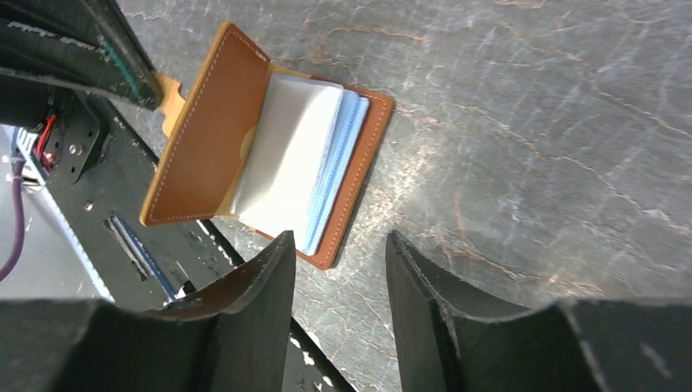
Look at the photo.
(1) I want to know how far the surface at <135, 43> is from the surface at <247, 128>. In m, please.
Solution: 0.068 meters.
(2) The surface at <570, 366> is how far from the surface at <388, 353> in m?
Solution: 0.172 meters.
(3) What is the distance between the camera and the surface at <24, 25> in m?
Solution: 0.149 meters.
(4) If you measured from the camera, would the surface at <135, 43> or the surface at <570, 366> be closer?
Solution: The surface at <570, 366>.
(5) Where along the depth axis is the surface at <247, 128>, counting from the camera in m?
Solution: 0.199 meters.
